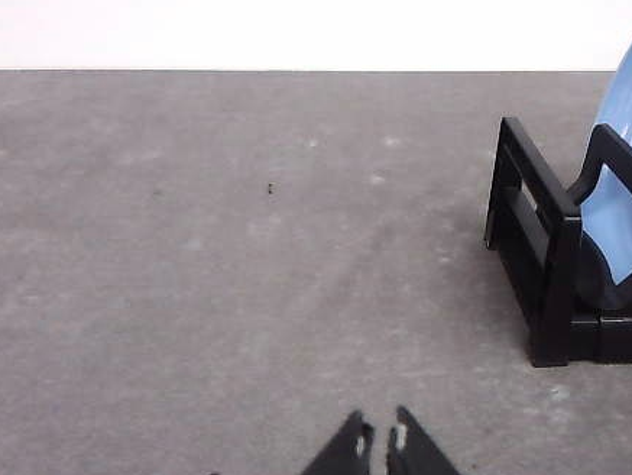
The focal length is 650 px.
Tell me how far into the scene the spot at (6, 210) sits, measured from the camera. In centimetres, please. Depth: 45.2 centimetres.
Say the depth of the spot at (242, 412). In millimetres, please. About 282 millimetres.
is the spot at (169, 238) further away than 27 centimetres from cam Yes.
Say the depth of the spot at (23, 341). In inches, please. Somewhere near 13.0 inches.
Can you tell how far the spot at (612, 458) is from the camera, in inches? The camera is 9.9 inches from the spot at (612, 458).
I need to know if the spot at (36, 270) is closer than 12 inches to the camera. No.
